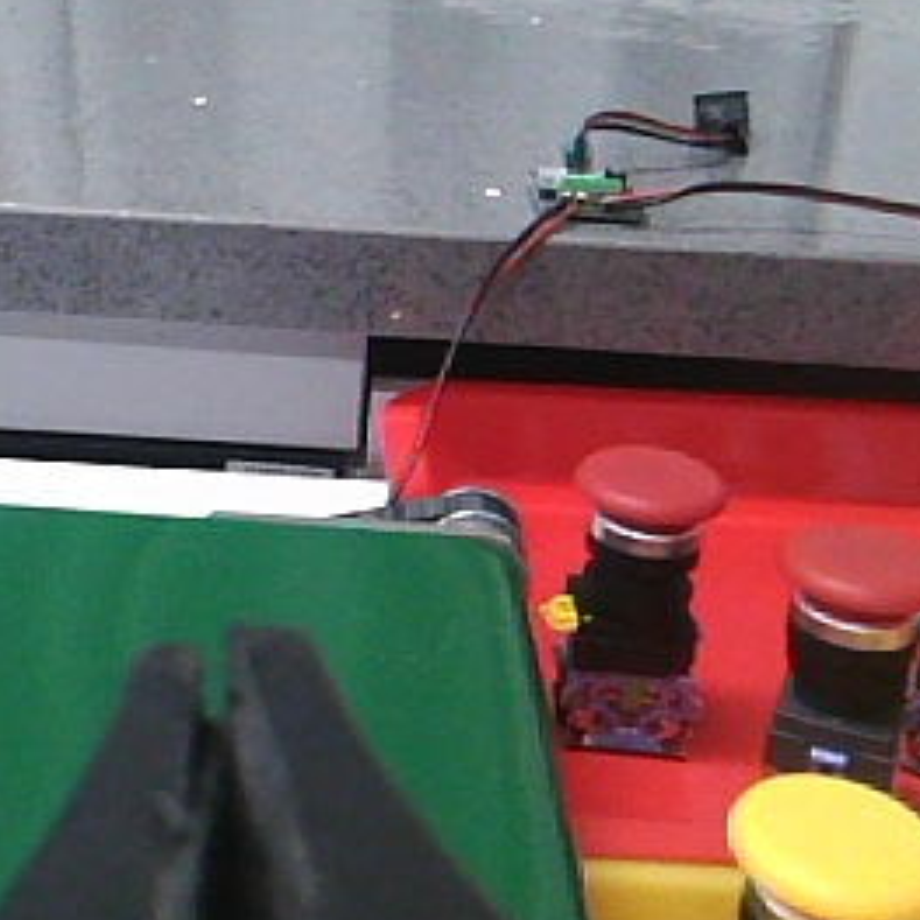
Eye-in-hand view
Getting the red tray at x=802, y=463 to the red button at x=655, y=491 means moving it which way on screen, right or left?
left
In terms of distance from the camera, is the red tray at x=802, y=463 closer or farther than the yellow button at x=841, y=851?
farther
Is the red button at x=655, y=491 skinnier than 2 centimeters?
nope
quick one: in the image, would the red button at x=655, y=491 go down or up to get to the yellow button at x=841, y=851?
down
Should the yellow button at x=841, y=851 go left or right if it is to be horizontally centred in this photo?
left
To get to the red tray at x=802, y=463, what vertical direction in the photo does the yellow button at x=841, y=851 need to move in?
up
